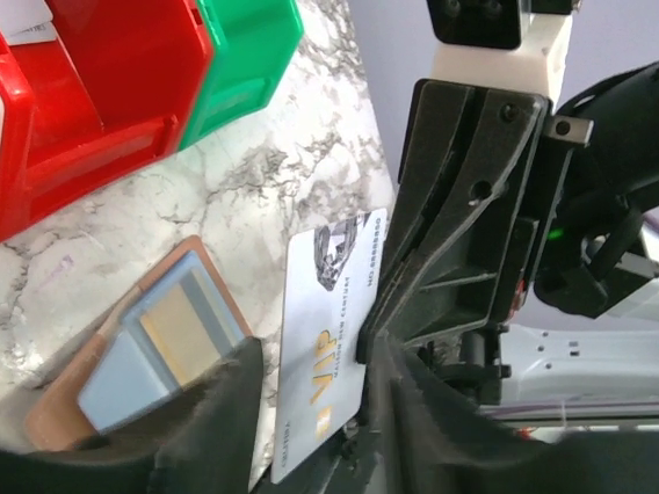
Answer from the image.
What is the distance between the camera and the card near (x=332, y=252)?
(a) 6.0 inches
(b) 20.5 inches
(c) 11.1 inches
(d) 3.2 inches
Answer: a
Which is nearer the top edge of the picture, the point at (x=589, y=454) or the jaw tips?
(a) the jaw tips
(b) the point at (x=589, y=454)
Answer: a
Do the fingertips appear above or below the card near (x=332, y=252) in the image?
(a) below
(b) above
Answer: a
